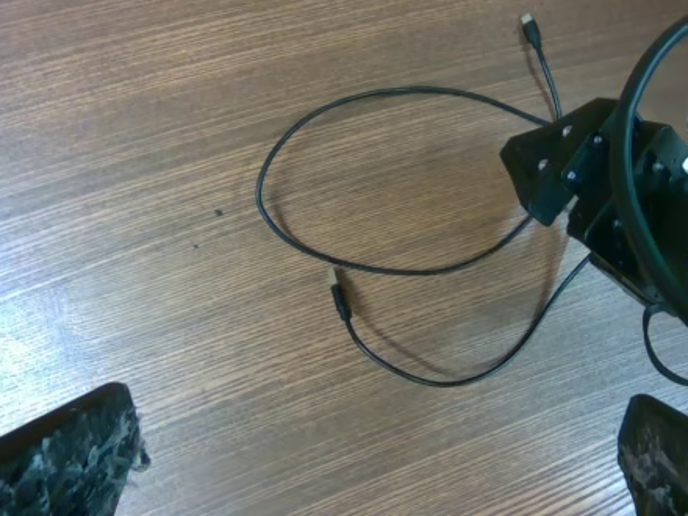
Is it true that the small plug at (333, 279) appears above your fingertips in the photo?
Yes.

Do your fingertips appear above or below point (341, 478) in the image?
The fingertips appear above point (341, 478) in the image.

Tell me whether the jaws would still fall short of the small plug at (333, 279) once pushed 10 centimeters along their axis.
yes

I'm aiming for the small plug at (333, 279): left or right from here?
It's left for the small plug at (333, 279).

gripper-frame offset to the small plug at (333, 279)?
Move the gripper 3.4 centimeters to the left, 10.2 centimeters down and 21.9 centimeters forward.

